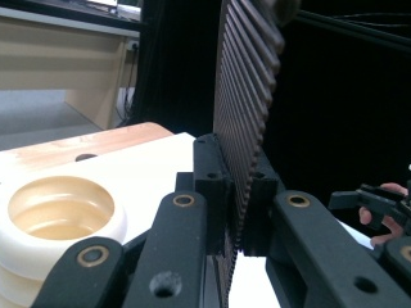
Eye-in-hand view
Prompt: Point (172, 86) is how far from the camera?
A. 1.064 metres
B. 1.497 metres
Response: B.

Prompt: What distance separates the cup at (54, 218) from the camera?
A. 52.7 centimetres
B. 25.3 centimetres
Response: B.

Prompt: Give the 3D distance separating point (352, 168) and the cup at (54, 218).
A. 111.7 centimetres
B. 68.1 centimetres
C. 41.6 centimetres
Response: A.

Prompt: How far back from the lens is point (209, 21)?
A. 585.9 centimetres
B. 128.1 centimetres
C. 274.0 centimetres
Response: B.

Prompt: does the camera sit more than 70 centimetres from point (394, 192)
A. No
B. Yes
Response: A.

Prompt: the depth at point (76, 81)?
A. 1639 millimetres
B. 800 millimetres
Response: A.

